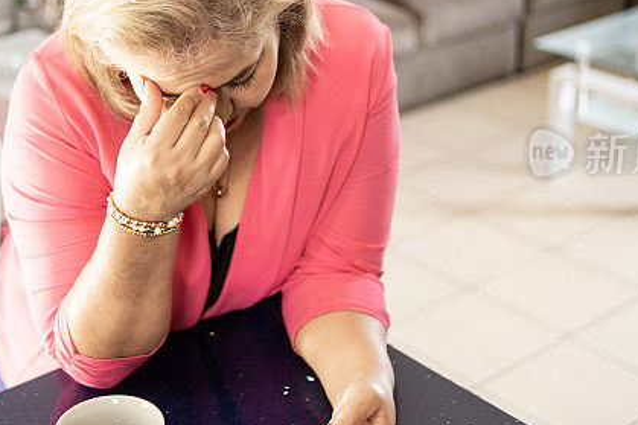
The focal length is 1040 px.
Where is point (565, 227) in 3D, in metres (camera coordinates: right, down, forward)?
(0.70, 0.04, 3.03)

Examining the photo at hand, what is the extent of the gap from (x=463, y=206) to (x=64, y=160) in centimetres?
219

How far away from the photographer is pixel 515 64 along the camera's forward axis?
4152 millimetres

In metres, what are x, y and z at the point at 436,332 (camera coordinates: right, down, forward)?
(0.28, 0.29, 2.54)

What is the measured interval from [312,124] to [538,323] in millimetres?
1541

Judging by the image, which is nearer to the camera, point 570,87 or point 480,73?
point 570,87

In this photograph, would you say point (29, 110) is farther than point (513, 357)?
No

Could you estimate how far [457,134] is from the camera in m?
3.65

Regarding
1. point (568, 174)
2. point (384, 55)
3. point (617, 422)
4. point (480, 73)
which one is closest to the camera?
point (384, 55)

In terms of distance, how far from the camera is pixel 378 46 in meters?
1.23

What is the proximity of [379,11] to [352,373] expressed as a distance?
109 inches

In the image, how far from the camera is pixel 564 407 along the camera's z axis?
89.6 inches

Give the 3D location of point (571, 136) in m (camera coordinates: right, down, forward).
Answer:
(0.83, -0.25, 3.45)

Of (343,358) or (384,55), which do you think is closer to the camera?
(343,358)

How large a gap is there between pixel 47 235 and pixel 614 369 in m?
1.65

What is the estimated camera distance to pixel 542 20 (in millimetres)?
4152

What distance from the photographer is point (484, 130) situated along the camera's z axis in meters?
3.69

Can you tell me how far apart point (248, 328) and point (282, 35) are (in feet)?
1.05

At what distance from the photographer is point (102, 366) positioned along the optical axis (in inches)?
40.1

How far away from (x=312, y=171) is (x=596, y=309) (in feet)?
5.32

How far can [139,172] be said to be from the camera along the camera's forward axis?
0.96 meters

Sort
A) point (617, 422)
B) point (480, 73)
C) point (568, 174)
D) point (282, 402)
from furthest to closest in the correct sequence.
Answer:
point (480, 73) > point (568, 174) > point (617, 422) > point (282, 402)

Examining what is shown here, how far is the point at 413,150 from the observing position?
355cm
